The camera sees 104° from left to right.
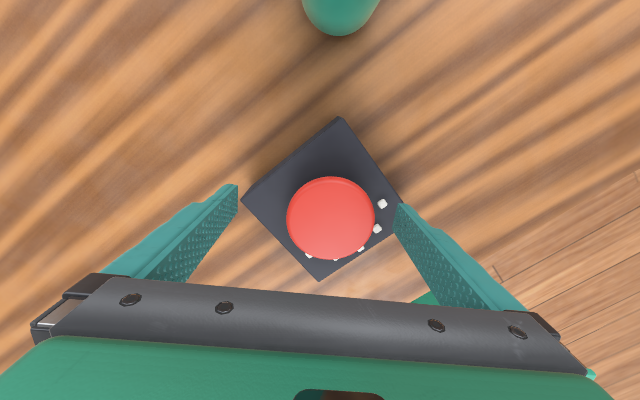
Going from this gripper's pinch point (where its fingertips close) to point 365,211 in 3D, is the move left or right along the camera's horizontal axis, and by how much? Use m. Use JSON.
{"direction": "right", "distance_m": 0.040}

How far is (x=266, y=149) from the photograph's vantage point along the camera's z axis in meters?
0.264

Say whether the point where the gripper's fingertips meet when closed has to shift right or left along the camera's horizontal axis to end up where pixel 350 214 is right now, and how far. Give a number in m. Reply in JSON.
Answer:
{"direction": "right", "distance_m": 0.027}

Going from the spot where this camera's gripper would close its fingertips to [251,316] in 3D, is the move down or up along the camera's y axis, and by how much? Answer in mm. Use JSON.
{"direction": "down", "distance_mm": 24}

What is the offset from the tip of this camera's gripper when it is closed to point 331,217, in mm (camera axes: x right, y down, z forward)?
(12, 8, 4)

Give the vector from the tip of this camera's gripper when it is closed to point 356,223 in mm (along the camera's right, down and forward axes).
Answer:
(33, 14, 6)

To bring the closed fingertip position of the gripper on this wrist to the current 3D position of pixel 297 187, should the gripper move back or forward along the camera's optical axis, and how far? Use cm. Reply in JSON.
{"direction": "forward", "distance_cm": 2.4}

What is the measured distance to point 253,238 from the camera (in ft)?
0.984

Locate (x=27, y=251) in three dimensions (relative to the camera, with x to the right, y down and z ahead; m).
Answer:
(-0.347, 0.061, 0.301)

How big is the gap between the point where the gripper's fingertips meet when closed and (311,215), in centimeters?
0.9

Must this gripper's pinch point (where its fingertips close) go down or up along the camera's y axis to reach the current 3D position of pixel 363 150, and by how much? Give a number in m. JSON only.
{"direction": "up", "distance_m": 0.049}

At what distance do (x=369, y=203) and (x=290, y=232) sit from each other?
0.233 feet

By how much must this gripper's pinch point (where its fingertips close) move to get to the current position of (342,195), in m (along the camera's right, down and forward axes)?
(0.020, -0.010, -0.002)

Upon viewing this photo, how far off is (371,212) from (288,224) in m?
0.070

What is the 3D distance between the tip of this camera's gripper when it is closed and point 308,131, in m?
0.092

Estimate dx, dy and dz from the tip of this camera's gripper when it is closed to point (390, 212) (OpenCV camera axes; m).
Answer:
(0.069, 0.006, 0.034)

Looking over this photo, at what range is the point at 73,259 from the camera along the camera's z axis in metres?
0.306

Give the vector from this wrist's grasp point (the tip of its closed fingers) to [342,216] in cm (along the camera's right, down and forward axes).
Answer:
(2.1, 0.8, 0.4)

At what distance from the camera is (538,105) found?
25.4 centimetres

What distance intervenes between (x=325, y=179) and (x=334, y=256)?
7.1 cm
